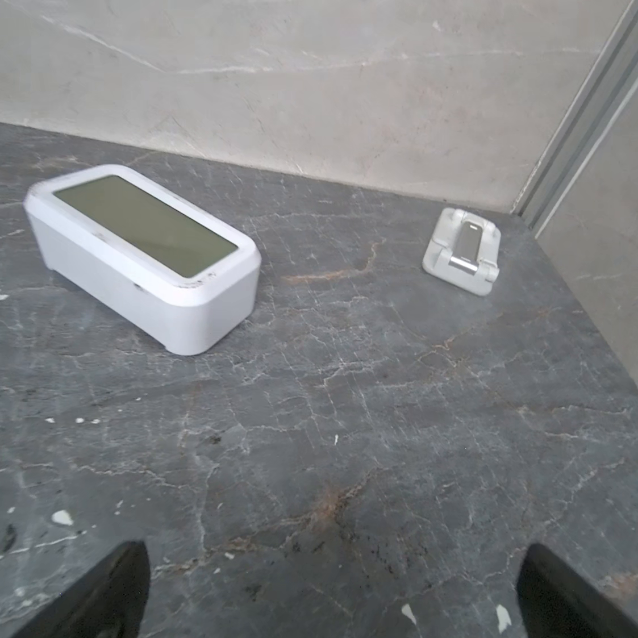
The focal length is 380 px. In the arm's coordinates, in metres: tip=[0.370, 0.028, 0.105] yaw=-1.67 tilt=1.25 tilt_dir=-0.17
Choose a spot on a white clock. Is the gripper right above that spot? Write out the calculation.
White clock: pixel (149, 253)
Spot straight below the gripper: (301, 634)
Error right in the image ~ -0.107 m
Error up in the image ~ 0.151 m
Image right, in the arm's axes = (cos(yaw), sin(yaw)) = (cos(-1.67), sin(-1.67)) = (-0.099, -0.995)
Image up, in the arm's axes = (-sin(yaw), cos(yaw)) = (0.995, -0.099)
Move = error right * image right + error up * image up = -0.107 * (-0.099, -0.995) + 0.151 * (0.995, -0.099) = (0.161, 0.092) m
Target = tip + move = (0.370, 0.028) + (0.161, 0.092) = (0.531, 0.120) m
Length of the move = sqrt(0.161**2 + 0.092**2) = 0.185 m
Lined up (within 0.02 m)? 0.185 >= 0.02, so no
